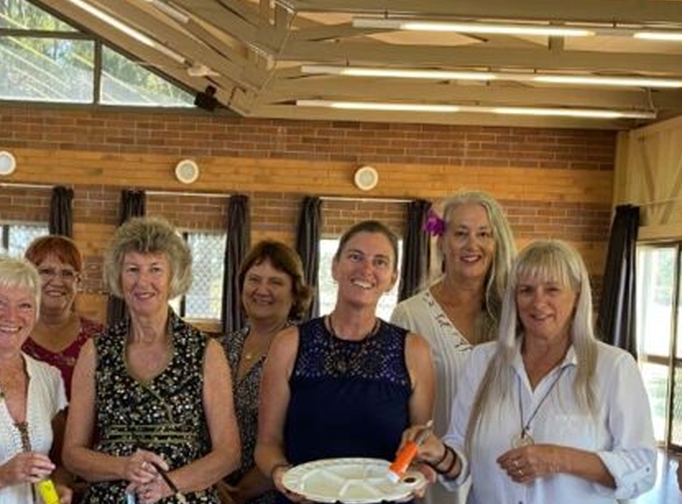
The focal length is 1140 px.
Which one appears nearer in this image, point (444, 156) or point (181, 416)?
point (181, 416)

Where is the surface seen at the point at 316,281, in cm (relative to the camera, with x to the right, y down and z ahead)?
(-28, 33, 1250)

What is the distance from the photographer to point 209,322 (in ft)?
42.6

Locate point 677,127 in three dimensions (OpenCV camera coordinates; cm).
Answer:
(326, -118, 1200)

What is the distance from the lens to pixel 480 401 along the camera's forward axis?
281 cm

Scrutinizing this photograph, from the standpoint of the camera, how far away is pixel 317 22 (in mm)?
10412

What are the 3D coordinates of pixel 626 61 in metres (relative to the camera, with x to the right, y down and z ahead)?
(2.28, -1.51, 9.95)

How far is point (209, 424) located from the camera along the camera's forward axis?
2690 millimetres

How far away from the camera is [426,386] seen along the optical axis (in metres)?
2.80

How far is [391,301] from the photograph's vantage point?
1299 centimetres

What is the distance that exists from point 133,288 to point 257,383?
628 millimetres

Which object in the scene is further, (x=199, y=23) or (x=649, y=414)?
(x=199, y=23)

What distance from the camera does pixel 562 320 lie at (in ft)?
9.04

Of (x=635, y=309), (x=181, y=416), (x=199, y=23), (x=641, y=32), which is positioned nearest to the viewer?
(x=181, y=416)

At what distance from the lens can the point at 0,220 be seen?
484 inches

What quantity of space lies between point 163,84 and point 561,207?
464 centimetres

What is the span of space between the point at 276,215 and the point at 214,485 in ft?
33.1

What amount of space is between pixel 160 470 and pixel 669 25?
6234mm

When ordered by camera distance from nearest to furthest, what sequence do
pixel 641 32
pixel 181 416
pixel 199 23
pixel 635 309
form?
pixel 181 416 < pixel 641 32 < pixel 199 23 < pixel 635 309

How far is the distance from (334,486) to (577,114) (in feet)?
31.8

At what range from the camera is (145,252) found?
2707 millimetres

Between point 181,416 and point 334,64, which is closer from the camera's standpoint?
point 181,416

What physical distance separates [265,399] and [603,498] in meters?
0.83
